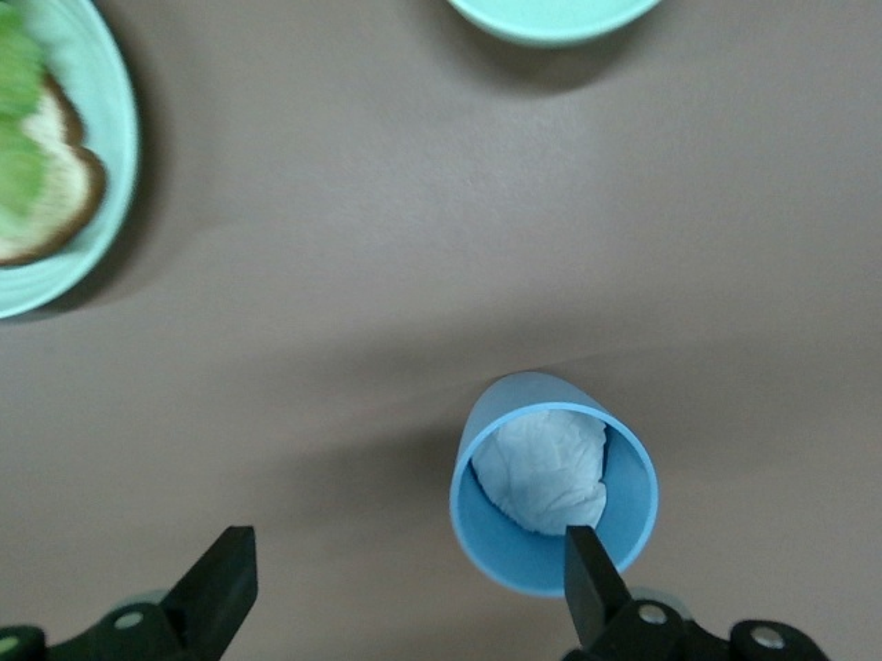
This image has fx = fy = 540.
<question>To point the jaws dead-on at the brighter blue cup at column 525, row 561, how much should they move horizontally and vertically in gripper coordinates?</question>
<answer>The gripper should go 4.4 cm right and 3.9 cm down.</answer>
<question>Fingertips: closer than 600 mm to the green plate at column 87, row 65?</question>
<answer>yes</answer>
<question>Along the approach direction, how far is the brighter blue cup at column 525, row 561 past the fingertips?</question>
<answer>About 6.0 cm.</answer>
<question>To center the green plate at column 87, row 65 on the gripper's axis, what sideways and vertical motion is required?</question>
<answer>In the gripper frame, pointing the fingers straight at the green plate at column 87, row 65 calls for a shift of 17.1 cm left and 19.0 cm up.</answer>
